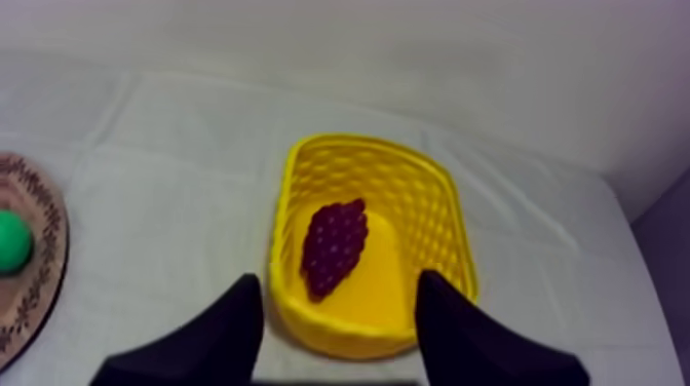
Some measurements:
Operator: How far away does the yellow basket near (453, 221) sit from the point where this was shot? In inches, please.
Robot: 16.4 in.
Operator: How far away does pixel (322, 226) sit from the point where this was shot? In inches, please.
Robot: 16.3 in.
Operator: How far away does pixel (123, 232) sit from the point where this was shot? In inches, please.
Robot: 15.3 in.
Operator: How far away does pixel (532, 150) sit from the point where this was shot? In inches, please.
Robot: 29.0 in.
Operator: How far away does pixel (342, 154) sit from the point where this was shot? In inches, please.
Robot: 17.6 in.
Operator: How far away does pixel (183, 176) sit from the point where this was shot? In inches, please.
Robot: 18.2 in.
